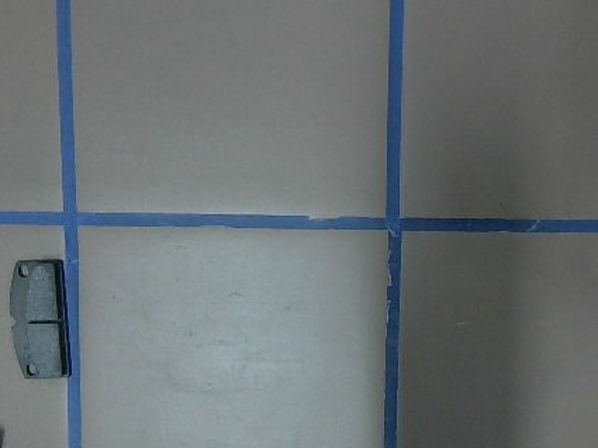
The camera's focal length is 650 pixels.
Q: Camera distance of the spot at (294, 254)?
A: 48.7 cm
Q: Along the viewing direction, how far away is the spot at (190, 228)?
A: 49.3 cm
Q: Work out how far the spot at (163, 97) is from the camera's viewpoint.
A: 48.7 cm
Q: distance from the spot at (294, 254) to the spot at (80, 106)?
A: 18.9 cm
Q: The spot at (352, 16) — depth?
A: 47.1 cm
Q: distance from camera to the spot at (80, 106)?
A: 49.3 cm
